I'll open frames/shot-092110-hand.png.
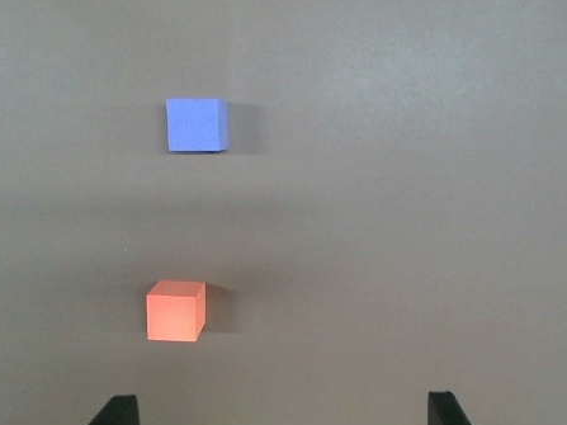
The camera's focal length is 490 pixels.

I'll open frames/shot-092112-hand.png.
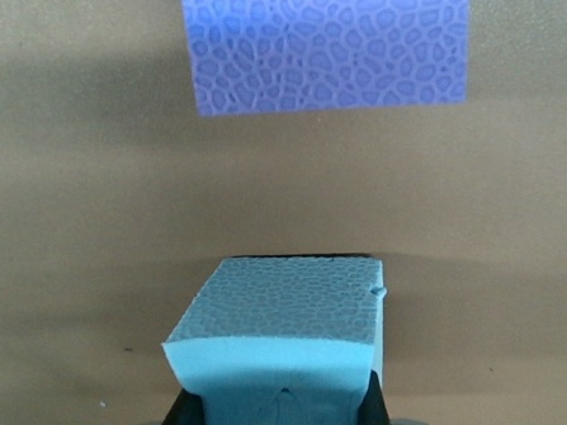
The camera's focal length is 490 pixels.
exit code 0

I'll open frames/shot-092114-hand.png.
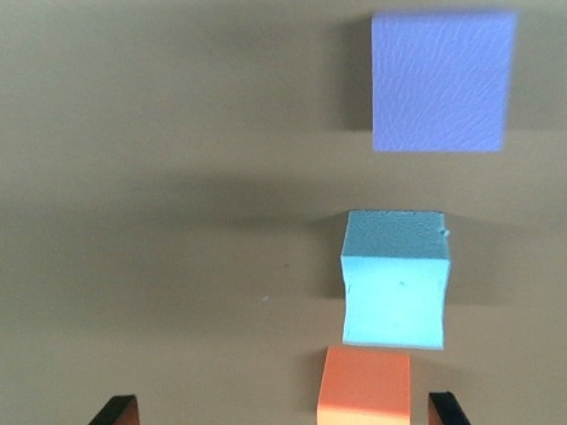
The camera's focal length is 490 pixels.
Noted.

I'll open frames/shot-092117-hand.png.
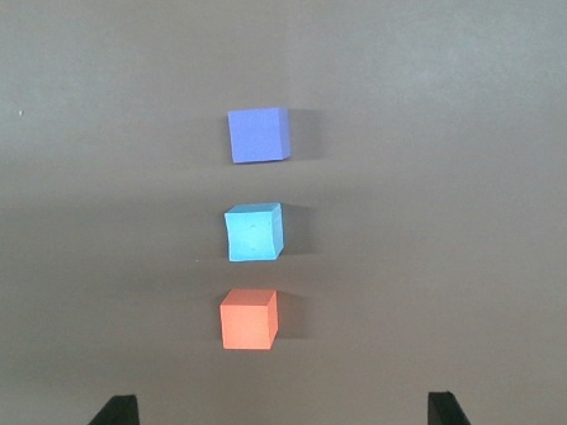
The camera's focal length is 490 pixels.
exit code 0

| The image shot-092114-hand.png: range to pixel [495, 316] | 0.329 metres |
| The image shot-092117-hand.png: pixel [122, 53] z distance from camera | 0.649 metres |
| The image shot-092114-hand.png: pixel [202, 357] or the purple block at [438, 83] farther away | pixel [202, 357] |
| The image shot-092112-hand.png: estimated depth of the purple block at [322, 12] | 0.143 metres |
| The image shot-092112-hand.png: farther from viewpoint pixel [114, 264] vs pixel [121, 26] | pixel [114, 264] |
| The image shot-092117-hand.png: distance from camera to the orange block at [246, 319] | 0.624 metres |
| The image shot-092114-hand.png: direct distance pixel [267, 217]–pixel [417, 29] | 0.167 metres |
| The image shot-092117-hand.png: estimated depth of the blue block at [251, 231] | 0.598 metres |
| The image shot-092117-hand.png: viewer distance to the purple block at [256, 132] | 0.574 metres |
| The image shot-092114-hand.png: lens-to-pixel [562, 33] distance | 0.245 metres |
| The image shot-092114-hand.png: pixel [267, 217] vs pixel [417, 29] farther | pixel [267, 217] |
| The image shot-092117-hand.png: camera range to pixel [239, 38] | 0.615 metres |
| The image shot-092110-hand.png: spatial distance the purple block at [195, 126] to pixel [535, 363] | 0.559 metres |
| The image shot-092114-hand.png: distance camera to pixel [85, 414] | 0.481 metres |
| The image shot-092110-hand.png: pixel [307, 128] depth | 0.628 metres |
